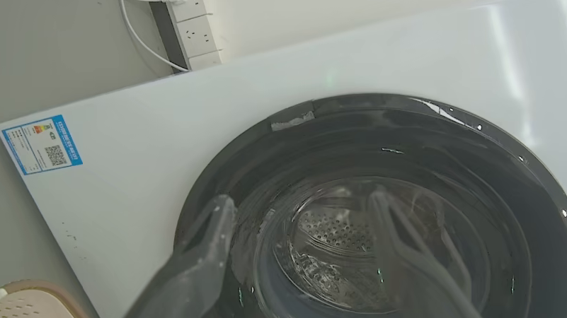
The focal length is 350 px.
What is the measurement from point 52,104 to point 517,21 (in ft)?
2.342

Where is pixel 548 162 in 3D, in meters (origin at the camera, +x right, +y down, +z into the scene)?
(0.296, 0.003, 0.363)

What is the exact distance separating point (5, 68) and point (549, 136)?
2.537 ft

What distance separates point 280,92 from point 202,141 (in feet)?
0.394

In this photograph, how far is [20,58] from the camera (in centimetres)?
61.1

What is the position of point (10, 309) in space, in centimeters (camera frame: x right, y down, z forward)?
(-32.6, 18.0, 41.5)

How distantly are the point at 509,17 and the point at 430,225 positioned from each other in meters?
0.242

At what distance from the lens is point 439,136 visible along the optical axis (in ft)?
1.150

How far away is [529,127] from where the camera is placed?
35.5cm

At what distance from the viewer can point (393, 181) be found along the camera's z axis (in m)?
0.410

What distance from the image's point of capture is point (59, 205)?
53.6 centimetres

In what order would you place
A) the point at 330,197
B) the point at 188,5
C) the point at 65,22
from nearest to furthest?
the point at 330,197 → the point at 65,22 → the point at 188,5

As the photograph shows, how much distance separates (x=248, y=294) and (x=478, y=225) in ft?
1.030

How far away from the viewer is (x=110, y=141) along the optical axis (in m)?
0.479

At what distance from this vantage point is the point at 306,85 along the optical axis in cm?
39.3

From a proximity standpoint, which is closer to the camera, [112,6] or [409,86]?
[409,86]

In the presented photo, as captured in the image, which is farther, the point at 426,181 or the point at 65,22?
the point at 65,22

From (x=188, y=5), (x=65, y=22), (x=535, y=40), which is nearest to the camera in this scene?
(x=535, y=40)

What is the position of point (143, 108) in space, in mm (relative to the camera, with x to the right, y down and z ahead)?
(-174, -63, 452)

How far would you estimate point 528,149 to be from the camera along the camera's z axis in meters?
0.342

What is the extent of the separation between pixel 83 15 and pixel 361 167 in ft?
2.307

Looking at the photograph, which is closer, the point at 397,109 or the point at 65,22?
the point at 397,109

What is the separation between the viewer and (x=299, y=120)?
37.3cm
